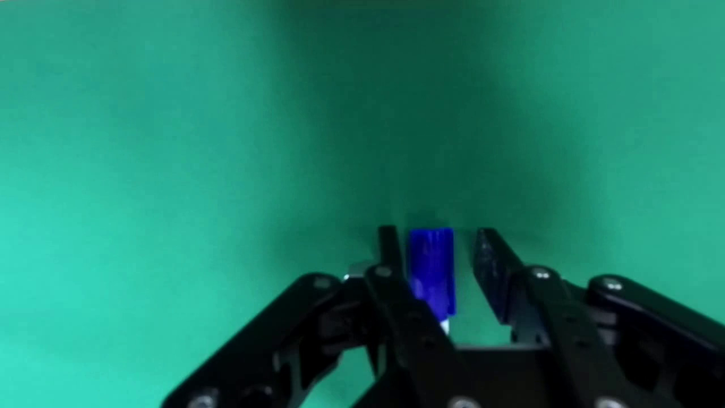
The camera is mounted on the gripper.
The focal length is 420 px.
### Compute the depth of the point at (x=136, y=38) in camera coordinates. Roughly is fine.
16 cm

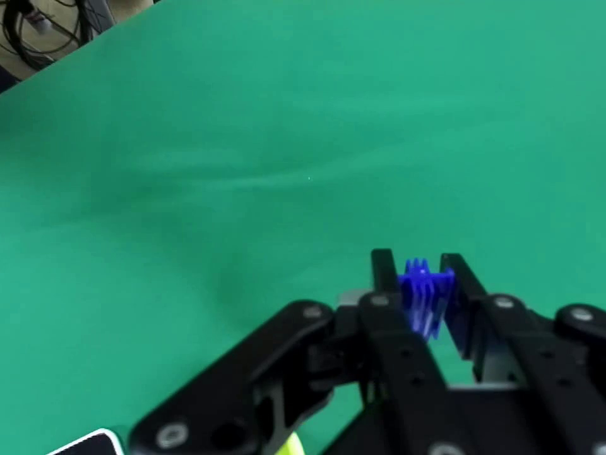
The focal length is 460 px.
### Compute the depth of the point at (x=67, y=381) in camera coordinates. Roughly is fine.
37 cm

